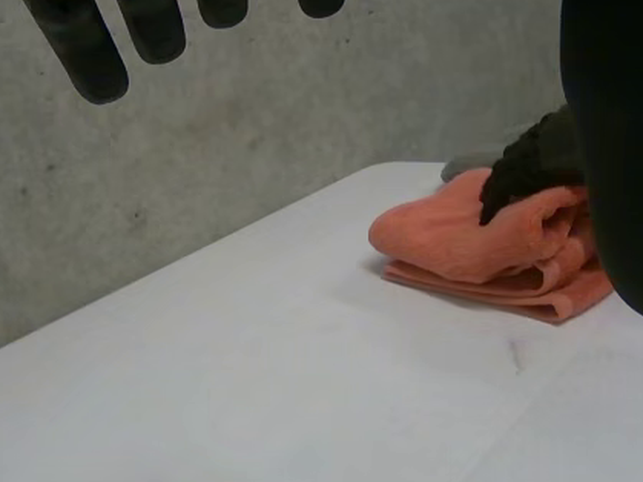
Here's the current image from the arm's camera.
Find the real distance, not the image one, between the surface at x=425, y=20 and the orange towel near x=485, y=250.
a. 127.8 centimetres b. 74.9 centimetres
b. 74.9 centimetres
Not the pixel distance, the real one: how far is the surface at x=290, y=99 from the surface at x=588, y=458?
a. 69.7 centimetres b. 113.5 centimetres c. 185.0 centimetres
a. 69.7 centimetres
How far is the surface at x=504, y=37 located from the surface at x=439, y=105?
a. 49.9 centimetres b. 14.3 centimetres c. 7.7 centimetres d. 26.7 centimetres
d. 26.7 centimetres
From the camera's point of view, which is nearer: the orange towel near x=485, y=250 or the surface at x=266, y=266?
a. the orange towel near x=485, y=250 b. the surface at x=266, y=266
a. the orange towel near x=485, y=250
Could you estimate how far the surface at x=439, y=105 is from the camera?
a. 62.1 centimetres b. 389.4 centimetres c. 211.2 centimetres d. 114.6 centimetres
d. 114.6 centimetres
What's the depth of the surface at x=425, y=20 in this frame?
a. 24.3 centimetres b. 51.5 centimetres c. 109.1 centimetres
c. 109.1 centimetres
